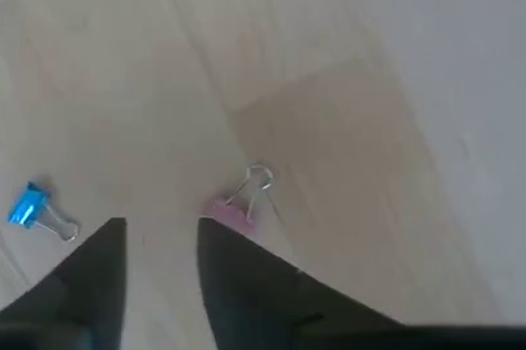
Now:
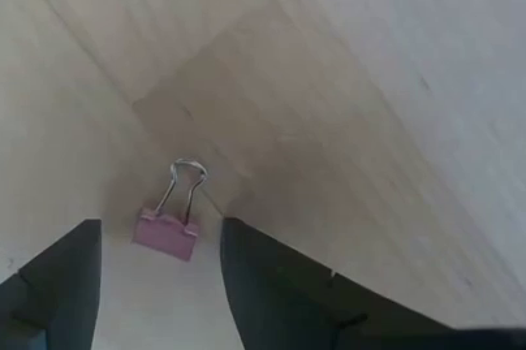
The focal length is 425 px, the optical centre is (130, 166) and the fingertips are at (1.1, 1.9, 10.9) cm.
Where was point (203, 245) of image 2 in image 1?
[255, 233]
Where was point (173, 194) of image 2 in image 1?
[243, 191]
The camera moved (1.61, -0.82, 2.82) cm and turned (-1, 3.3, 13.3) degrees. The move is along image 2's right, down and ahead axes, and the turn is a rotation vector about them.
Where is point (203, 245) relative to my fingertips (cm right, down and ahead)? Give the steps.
In image 1: (255, 233)
Lens distortion: small
With the camera's turn undone = (255, 233) rotated by (1, -3.3, -13.3) degrees = (240, 197)
Parallax in y = 197 − 245 = -48 px
Pixels from centre = 197 − 166 = 31 px
Depth = (focal length × move down − pixels from centre × move ahead) ÷ parallax = (425 × (-0.82) − 31 × 2.82) ÷ (-48) = (-348.5 − 87.42) ÷ (-48) = -435.92 ÷ (-48) = 9.1 cm
Right of the camera = (x − centre x) × depth ÷ focal length = (203 − 130) × 9.1 ÷ 425 = 1.6 cm
Down from the camera = (y − centre y) × depth ÷ focal length = (245 − 166) × 9.1 ÷ 425 = 1.7 cm
Offset = (right, down, depth) − fingertips = (1.6, 1.7, 9.1) − (1.1, 1.9, 10.9) = (0.5, -0.2, -1.8) cm
Is that point where the fingertips would close? yes
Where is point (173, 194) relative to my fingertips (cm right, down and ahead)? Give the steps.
In image 1: (243, 191)
Lens distortion: small
With the camera's turn undone = (243, 191) rotated by (1, -3.3, -13.3) degrees = (219, 160)
Parallax in x = 219 − 173 = 46 px
Pixels from centre = 219 − 130 = 89 px
Depth = (focal length × move right − pixels from centre × move ahead) ÷ parallax = (425 × 1.61 − 89 × 2.82) ÷ 46 = (684.25 − 250.98) ÷ 46 = 433.27 ÷ 46 = 9.4 cm
Right of the camera = (x − centre x) × depth ÷ focal length = (173 − 130) × 9.4 ÷ 425 = 1.0 cm
Down from the camera = (y − centre y) × depth ÷ focal length = (194 − 166) × 9.4 ÷ 425 = 0.6 cm
Offset = (right, down, depth) − fingertips = (1.0, 0.6, 9.4) − (1.1, 1.9, 10.9) = (-0.1, -1.3, -1.5) cm
Is that point where the fingertips would close? maybe
